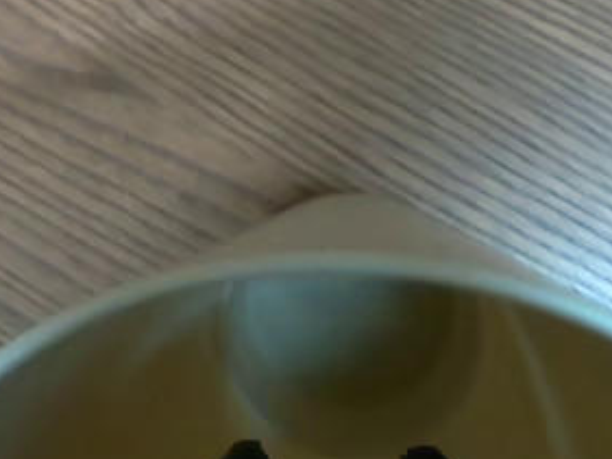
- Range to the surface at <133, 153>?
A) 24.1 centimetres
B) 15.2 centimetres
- A) 24.1 centimetres
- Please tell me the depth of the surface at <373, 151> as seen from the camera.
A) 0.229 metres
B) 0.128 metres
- A) 0.229 metres
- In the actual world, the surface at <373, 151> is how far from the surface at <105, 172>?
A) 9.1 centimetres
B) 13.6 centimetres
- A) 9.1 centimetres
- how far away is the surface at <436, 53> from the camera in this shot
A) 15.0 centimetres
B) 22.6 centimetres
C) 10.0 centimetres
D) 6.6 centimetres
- B) 22.6 centimetres
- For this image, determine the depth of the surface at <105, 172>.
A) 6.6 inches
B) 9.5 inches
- B) 9.5 inches
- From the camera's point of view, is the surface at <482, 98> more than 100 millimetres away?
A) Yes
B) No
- A) Yes
